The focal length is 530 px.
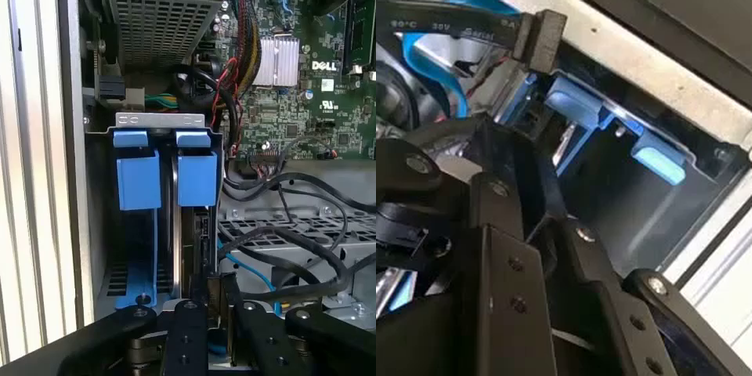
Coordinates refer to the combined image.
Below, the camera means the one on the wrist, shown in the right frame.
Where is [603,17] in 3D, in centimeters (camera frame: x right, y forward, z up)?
(1.0, 13.9, 4.4)

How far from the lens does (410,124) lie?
0.971 ft

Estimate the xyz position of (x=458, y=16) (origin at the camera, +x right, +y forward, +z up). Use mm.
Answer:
(-24, 120, 40)

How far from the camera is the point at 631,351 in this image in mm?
87

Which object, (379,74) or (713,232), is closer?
(713,232)

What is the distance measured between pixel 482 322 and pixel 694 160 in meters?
0.108

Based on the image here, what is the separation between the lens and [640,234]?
0.201m

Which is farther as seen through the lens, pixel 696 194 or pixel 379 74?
pixel 379 74

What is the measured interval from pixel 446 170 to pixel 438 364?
0.185 feet

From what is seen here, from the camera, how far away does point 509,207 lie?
115 millimetres

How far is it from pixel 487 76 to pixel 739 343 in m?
0.273

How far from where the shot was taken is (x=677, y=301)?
4.72 inches

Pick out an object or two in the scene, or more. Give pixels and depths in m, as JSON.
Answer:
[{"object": "flat black connector", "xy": [533, 31], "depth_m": 0.122}]

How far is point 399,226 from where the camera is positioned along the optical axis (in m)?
0.102

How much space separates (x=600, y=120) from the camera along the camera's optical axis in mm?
188

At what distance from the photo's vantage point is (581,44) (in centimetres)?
14.1

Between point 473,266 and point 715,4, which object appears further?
point 715,4
